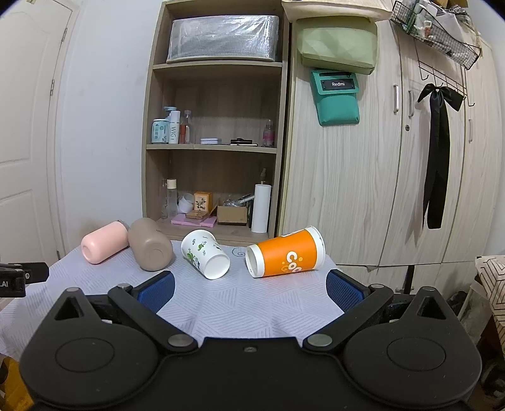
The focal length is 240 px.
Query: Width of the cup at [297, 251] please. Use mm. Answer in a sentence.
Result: I'd estimate 71 millimetres.
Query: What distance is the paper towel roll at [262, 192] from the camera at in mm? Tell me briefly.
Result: Roughly 835 millimetres from the viewpoint.
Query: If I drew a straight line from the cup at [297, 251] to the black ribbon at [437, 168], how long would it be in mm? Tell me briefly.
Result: Just about 563 millimetres.
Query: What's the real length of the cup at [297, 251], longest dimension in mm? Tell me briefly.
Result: Maybe 151 millimetres.
